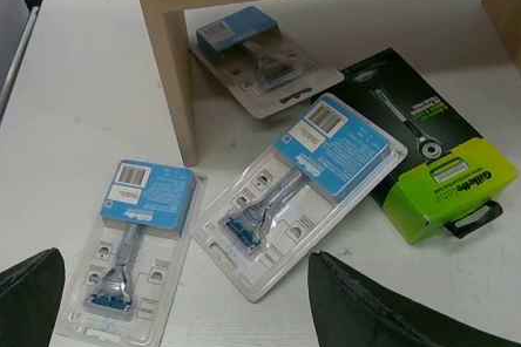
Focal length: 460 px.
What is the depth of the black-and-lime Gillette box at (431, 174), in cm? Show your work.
True size: about 18.7 cm
Opposite edges: (340, 83), (482, 225)
Size in pixels = sqrt((482 - 340)^2 + (225 - 83)^2) = 201 px
Distance = focal length * true size / size in pixels = 460 * 18.7 / 201 = 42.8 cm
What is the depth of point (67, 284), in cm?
45.4
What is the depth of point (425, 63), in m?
0.534
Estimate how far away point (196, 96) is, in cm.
55.1
